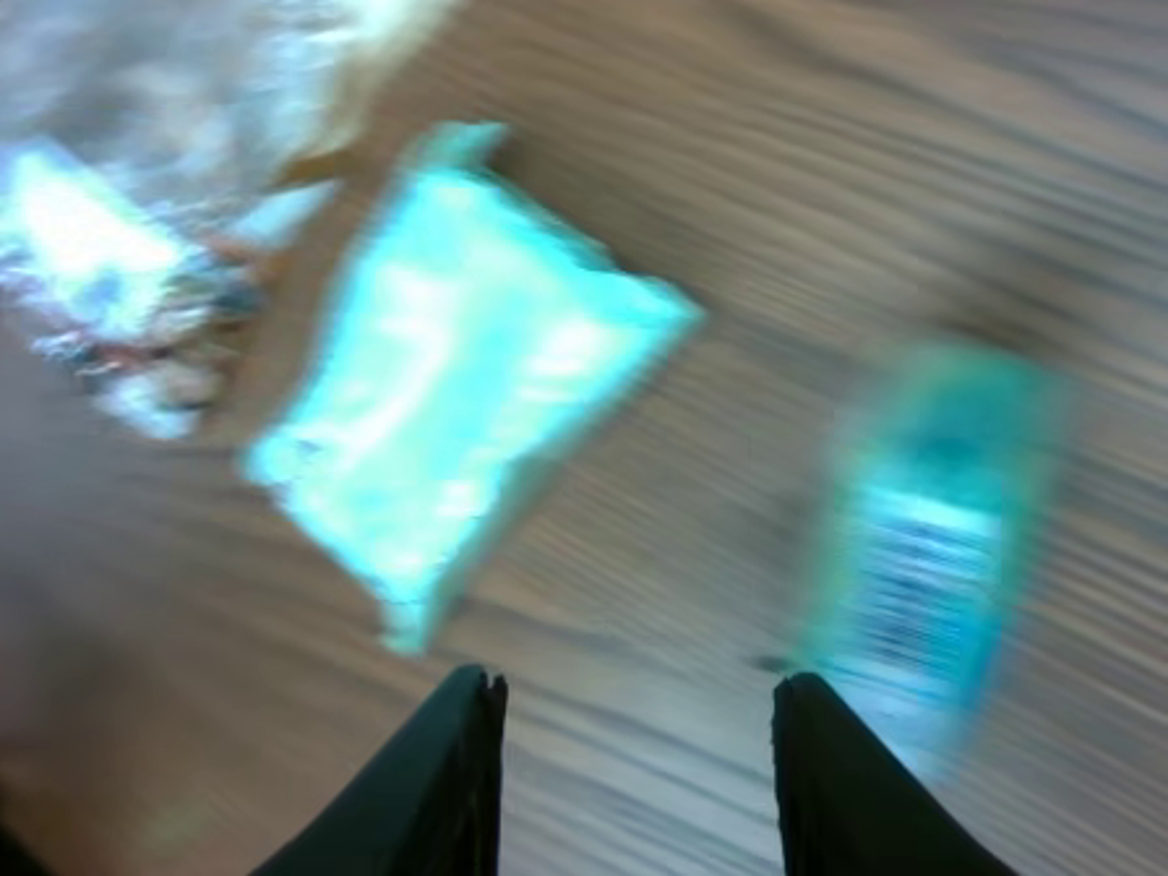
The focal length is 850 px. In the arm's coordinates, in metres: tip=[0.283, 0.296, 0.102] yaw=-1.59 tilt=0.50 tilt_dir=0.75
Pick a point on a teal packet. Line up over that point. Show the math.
Teal packet: at (496, 332)
Spot straight below the gripper: (831, 520)
Error right in the image ~ -0.075 m
Error up in the image ~ 0.044 m
Image right, in the arm's axes = (cos(yaw), sin(yaw)) = (cos(-1.59), sin(-1.59)) = (-0.019, -1.000)
Image up, in the arm's axes = (-sin(yaw), cos(yaw)) = (1.000, -0.019)
Move = error right * image right + error up * image up = -0.075 * (-0.019, -1.000) + 0.044 * (1.000, -0.019) = (0.045, 0.074) m
Goal = tip + move = (0.283, 0.296) + (0.045, 0.074) = (0.328, 0.370) m
Length of the move = sqrt(0.045**2 + 0.074**2) = 0.087 m
Lined up before the move (within 0.02 m)? 0.087 >= 0.02, so no
